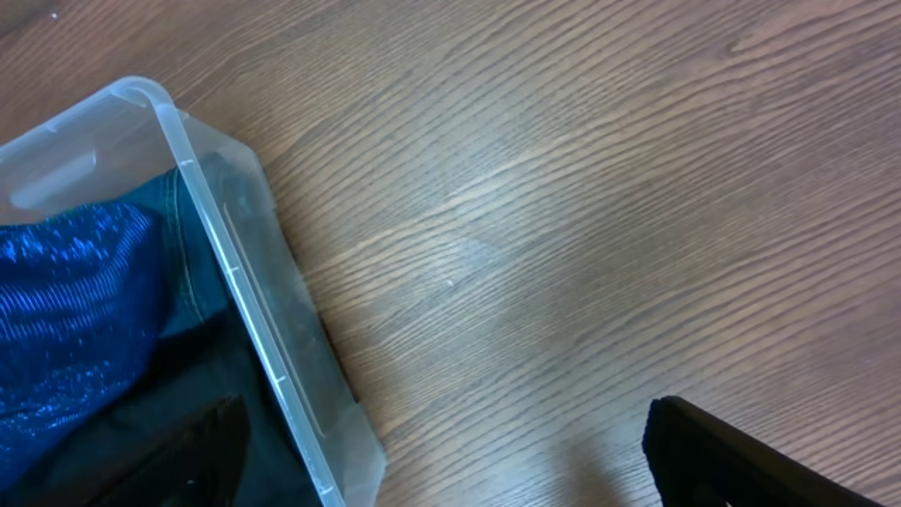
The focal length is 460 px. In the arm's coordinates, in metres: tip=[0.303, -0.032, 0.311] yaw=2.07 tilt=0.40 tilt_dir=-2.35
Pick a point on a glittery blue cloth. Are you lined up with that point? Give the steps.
Glittery blue cloth: pixel (82, 276)
Where the gripper would land: (490, 273)
Offset right in the image ≈ -0.292 m
Offset up in the image ≈ 0.005 m
Image right, in the arm's axes = (cos(yaw), sin(yaw)) = (cos(2.07), sin(2.07)) = (-0.479, 0.878)
Image up, in the arm's axes = (-sin(yaw), cos(yaw)) = (-0.878, -0.479)
Move = offset right × image right + offset up × image up = -0.292 × (-0.479, 0.878) + 0.005 × (-0.878, -0.479) = (0.135, -0.259) m
New position = tip + move = (0.303, -0.032) + (0.135, -0.259) = (0.438, -0.291) m
Distance to move = √(0.135² + (-0.259)²) = 0.292 m
Lined up (within 0.02 m)? 0.292 ≥ 0.02, so no
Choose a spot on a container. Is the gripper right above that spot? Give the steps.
Container: pixel (123, 135)
Where the gripper would land: (490, 273)
Offset right in the image ≈ -0.286 m
Offset up in the image ≈ 0.113 m
Image right, in the arm's axes = (cos(yaw), sin(yaw)) = (cos(2.07), sin(2.07)) = (-0.479, 0.878)
Image up, in the arm's axes = (-sin(yaw), cos(yaw)) = (-0.878, -0.479)
Move = offset right × image right + offset up × image up = -0.286 × (-0.479, 0.878) + 0.113 × (-0.878, -0.479) = (0.038, -0.305) m
New position = tip + move = (0.303, -0.032) + (0.038, -0.305) = (0.341, -0.337) m
Distance to move = √(0.038² + (-0.305)²) = 0.307 m
Lined up (within 0.02 m)? 0.307 ≥ 0.02, so no
